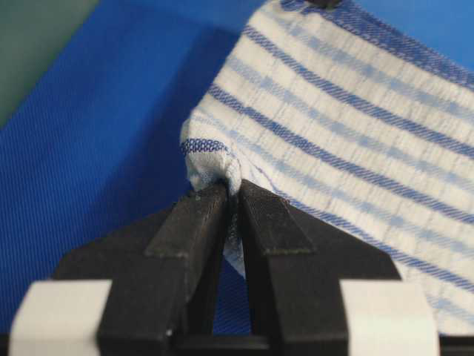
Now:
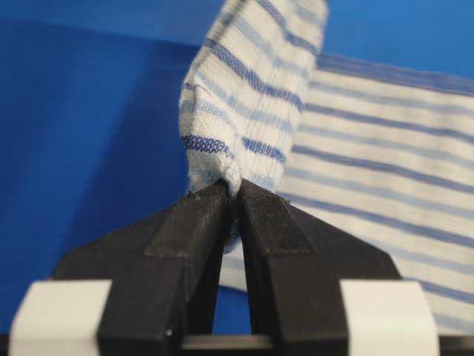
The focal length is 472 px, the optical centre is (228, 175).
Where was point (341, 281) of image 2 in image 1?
on the gripper
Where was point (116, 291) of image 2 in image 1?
on the gripper
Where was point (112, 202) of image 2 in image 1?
hidden
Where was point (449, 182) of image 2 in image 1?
out of view
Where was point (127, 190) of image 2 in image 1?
hidden
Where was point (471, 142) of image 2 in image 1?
out of view
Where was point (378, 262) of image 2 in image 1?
on the gripper
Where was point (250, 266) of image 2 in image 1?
on the gripper
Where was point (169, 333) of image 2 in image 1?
on the gripper
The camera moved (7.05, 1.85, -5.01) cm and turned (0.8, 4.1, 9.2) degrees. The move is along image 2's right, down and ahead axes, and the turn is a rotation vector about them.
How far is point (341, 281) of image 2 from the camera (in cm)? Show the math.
Same point in image 1: it moves with the camera, so can't triangulate
Estimated depth ≈ 8.4 cm
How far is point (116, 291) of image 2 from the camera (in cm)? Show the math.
Same point in image 1: it moves with the camera, so can't triangulate
Estimated depth ≈ 7.8 cm
